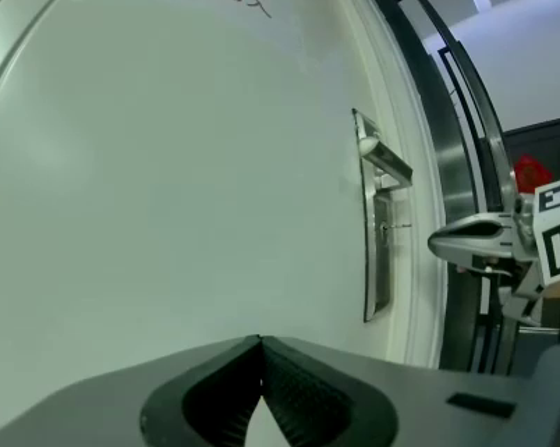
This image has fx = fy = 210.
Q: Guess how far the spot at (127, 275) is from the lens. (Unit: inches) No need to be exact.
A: That's 5 in.
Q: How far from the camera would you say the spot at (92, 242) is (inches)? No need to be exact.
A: I'd estimate 5 in.
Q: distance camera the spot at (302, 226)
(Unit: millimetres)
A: 230 mm.
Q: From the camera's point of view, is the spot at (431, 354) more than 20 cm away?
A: yes
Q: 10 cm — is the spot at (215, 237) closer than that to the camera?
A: no
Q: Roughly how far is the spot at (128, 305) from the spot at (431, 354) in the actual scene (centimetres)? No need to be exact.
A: Approximately 50 cm.
